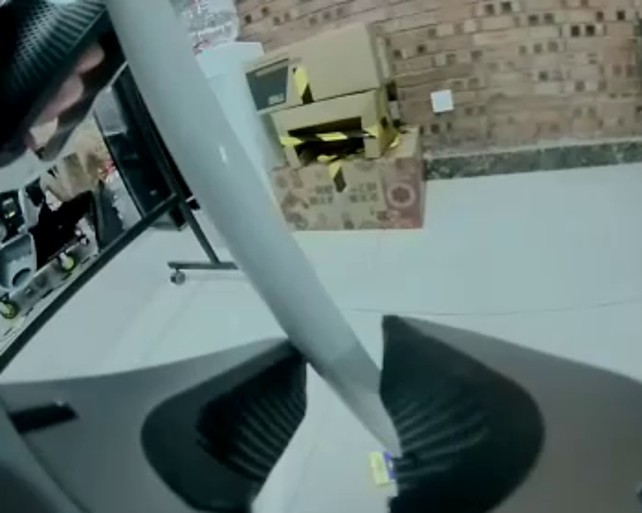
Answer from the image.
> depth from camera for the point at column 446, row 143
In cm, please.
Approximately 108.7 centimetres.
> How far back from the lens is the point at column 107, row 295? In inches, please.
It's about 47.2 inches away.
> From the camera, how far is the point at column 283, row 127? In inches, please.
I'd say 35.5 inches.
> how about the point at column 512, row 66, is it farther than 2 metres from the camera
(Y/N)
N
